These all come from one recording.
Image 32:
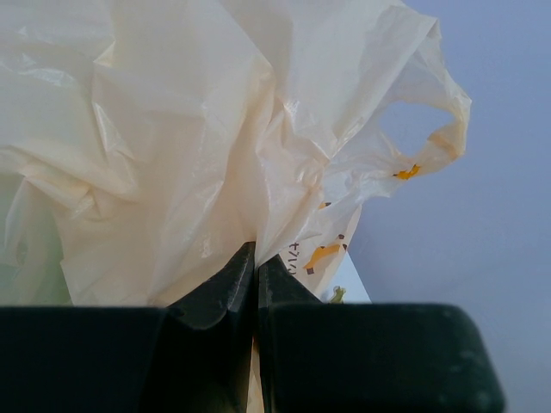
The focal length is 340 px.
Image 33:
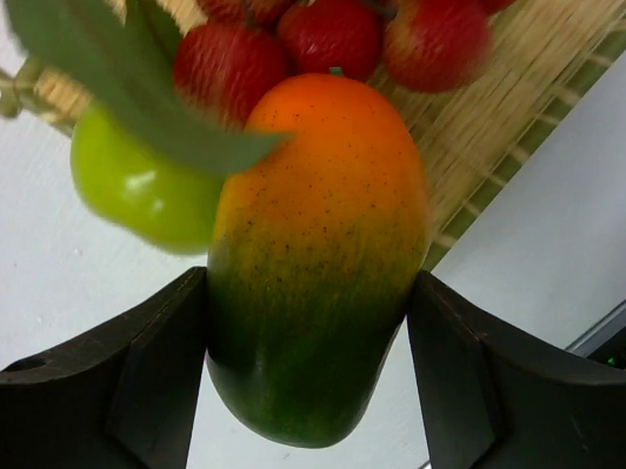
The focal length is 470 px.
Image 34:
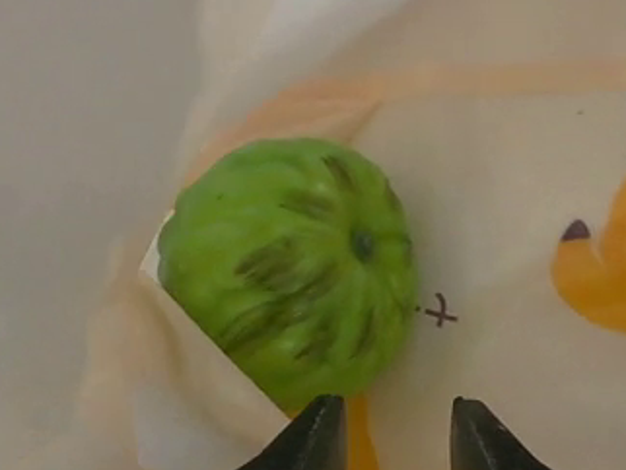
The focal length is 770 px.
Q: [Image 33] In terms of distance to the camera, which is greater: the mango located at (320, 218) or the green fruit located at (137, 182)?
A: I'd go with the green fruit.
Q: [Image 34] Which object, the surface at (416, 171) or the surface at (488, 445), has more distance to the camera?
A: The surface at (416, 171), it's more distant.
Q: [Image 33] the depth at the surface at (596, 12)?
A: It's roughly 0.18 m from the lens.
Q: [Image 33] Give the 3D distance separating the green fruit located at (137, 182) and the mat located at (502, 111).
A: Around 0.15 m, point to point.
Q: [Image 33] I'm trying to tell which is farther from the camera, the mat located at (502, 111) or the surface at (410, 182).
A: My answer is the mat located at (502, 111).
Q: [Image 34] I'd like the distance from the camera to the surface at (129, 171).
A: It's roughly 0.31 m from the lens.
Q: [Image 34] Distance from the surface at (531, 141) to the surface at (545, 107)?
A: Estimated: 0.01 m.
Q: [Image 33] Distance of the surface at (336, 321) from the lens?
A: The depth is 0.12 m.
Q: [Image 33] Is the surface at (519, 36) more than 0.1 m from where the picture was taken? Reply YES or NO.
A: YES
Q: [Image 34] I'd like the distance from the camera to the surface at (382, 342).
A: It's roughly 0.20 m from the lens.
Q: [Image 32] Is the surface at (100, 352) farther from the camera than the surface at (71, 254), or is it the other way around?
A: Farther: the surface at (71, 254)
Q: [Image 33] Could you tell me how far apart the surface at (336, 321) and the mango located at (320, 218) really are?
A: My estimate is 0.03 m.
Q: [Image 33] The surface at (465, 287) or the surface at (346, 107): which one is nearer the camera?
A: the surface at (346, 107)
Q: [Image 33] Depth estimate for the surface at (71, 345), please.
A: I'd say 0.09 m.
